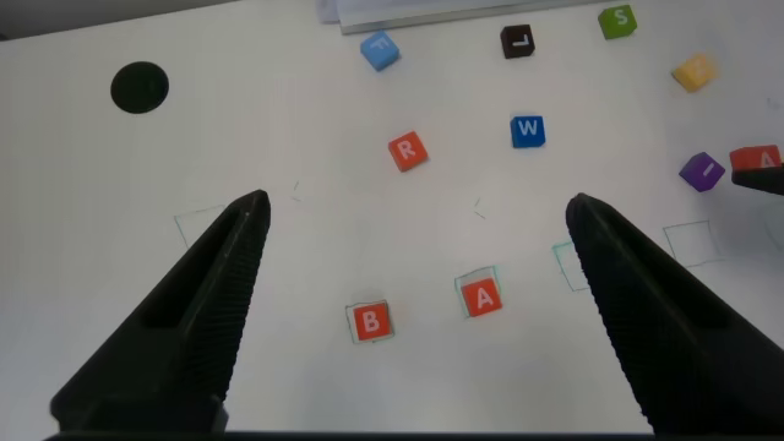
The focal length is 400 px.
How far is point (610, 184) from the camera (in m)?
0.417
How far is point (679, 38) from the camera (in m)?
0.453
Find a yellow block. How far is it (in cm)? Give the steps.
Location: (693, 71)
Endpoints: (686, 59), (706, 85)
Span in pixels = sqrt((706 - 686)^2 + (85 - 59)^2) = 33 px
Physical span: about 3.6 cm
Depth = focal length * physical span / span in pixels = 400 * 3.6 / 33 = 43.6 cm
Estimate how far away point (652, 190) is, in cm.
41.8
